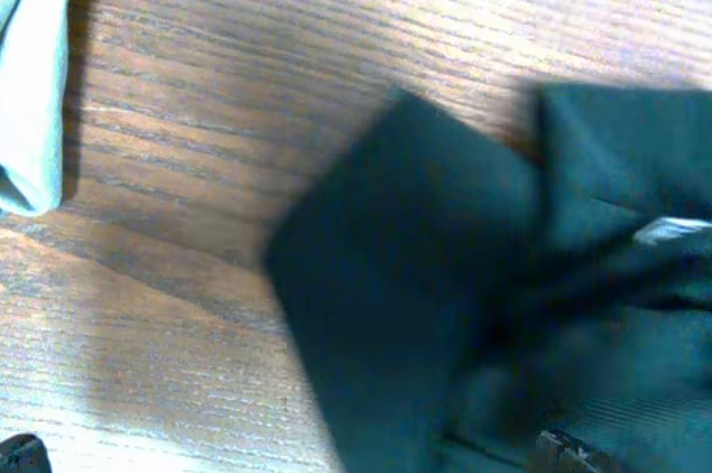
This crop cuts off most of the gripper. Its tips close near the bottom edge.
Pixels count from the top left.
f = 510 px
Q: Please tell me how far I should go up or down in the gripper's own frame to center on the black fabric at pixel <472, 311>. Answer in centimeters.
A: 2.5 centimeters down
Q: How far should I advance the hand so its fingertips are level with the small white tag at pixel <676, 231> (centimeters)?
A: 12.7 centimeters
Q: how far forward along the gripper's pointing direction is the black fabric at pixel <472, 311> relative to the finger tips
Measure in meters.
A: 0.100 meters
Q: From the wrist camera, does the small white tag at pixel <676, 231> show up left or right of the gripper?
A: right
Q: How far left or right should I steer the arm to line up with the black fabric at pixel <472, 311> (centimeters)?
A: 7.1 centimeters to the right
